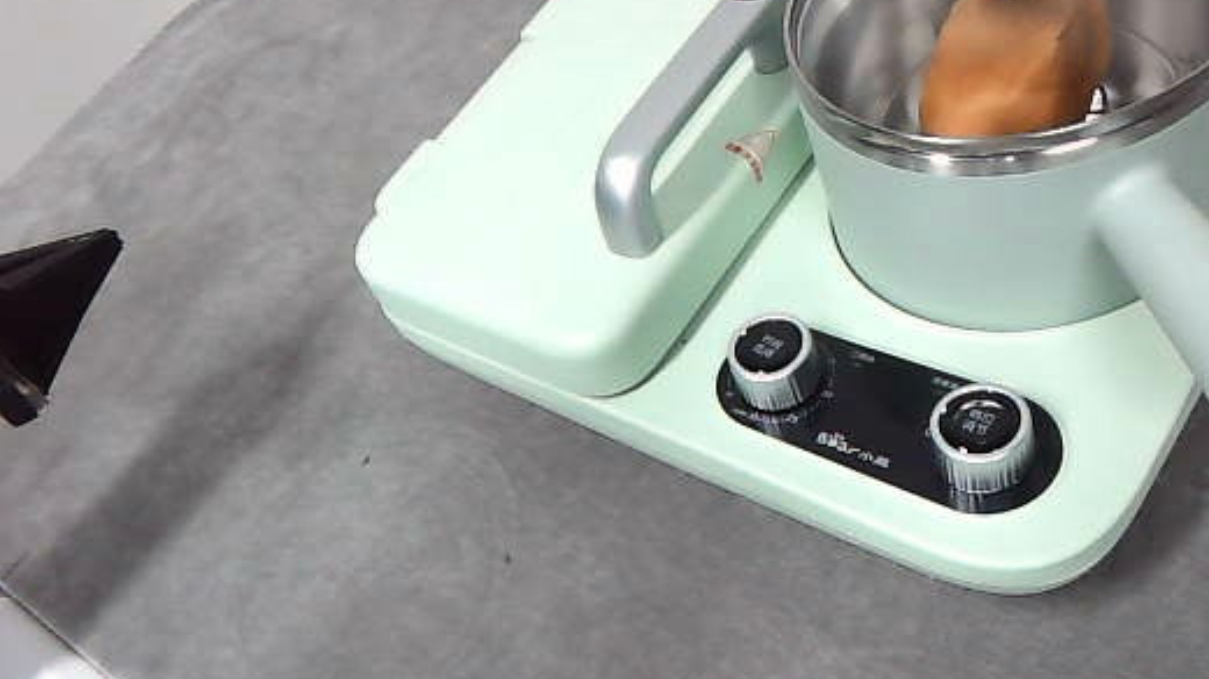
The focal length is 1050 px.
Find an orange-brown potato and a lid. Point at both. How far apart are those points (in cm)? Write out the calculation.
Orange-brown potato: at (1021, 56), depth ~ 34.9 cm
Lid: at (484, 254), depth ~ 45.6 cm
Offset in the image plane ~ 19.9 cm
Depth offset = 45.6 - 34.9 = 10.7 cm
Total distance = sqrt(offset in the image plane**2 + depth offset**2) = sqrt(19.9**2 + 10.7**2) = 22.6 cm
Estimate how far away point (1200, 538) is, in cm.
38.5
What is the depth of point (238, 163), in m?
0.714
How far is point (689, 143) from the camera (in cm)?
42.4
